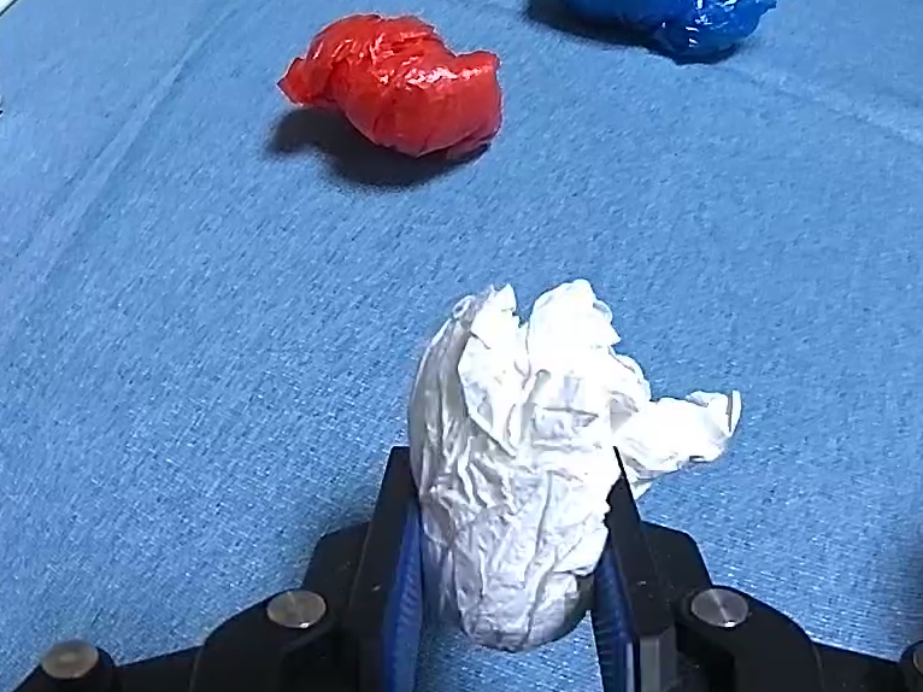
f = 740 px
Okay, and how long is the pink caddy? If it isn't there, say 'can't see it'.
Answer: can't see it
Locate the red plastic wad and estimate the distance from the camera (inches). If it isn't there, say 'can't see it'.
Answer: [401, 87], 9.8 inches
